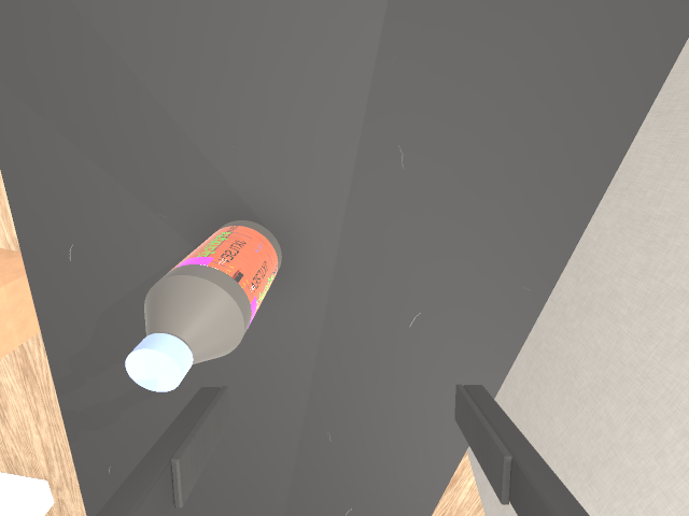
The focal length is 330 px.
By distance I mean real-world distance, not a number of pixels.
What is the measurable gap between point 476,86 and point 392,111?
63mm

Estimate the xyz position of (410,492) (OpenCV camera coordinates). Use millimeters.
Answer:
(90, 320, 454)

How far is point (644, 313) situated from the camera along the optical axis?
455mm

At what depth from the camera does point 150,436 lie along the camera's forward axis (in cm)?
43.7

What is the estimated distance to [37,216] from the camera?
0.312 metres

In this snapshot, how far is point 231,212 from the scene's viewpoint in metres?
0.299

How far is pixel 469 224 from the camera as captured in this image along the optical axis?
0.290m

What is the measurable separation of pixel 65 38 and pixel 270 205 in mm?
191

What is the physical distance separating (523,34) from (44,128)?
1.245 feet

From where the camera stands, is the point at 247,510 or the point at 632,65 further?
the point at 247,510

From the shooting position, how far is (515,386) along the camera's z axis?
27.88 inches

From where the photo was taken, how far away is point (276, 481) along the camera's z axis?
0.461 metres

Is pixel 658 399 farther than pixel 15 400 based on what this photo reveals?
No

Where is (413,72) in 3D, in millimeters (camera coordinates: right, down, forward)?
(51, -136, 245)

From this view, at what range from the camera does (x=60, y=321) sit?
0.364 metres

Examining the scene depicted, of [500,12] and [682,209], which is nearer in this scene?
[500,12]

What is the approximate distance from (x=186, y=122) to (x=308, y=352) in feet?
0.811
